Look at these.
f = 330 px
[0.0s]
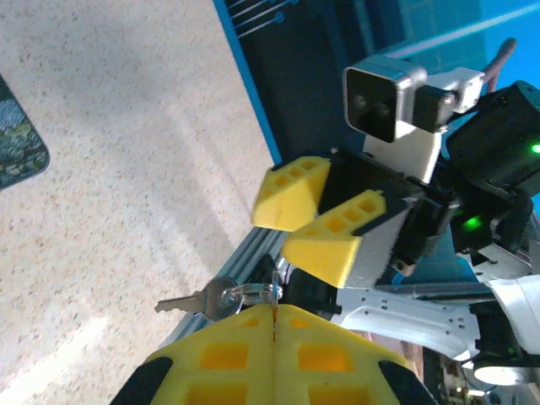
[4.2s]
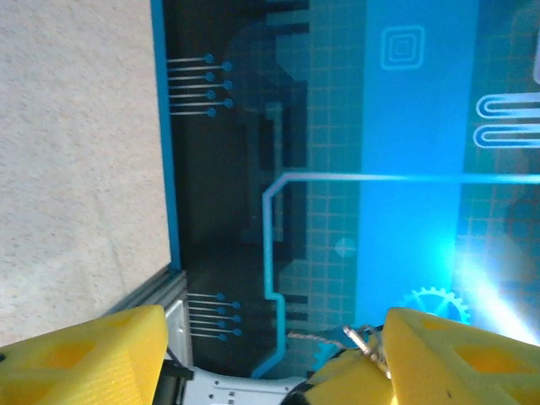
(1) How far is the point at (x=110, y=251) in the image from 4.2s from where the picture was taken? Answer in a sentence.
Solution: The depth of the point at (x=110, y=251) in the image from 4.2s is 52.7 centimeters.
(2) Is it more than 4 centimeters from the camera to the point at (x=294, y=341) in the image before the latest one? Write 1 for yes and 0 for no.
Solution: 1
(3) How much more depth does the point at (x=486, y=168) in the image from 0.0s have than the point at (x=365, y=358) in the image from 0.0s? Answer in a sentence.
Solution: Along the depth axis, the point at (x=486, y=168) in the image from 0.0s lies beyond the point at (x=365, y=358) in the image from 0.0s by 16.4 centimeters.
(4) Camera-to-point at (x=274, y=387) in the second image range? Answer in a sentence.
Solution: The z-distance from the camera to the point at (x=274, y=387) in the second image is 48.5 centimeters.
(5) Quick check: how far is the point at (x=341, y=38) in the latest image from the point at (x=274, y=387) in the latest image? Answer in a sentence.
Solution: The segment joining the point at (x=341, y=38) in the latest image and the point at (x=274, y=387) in the latest image has a length of 62.4 centimeters.
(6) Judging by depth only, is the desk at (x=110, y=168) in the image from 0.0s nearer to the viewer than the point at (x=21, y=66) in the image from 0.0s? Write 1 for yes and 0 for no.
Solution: 0
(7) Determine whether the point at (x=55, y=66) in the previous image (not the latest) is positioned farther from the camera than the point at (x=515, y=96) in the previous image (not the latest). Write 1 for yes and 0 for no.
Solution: 1
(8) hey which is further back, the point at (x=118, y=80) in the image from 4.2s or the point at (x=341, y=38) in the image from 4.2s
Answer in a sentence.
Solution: Seen from the camera, of the point at (x=118, y=80) in the image from 4.2s and the point at (x=341, y=38) in the image from 4.2s the further one is the point at (x=341, y=38) in the image from 4.2s.
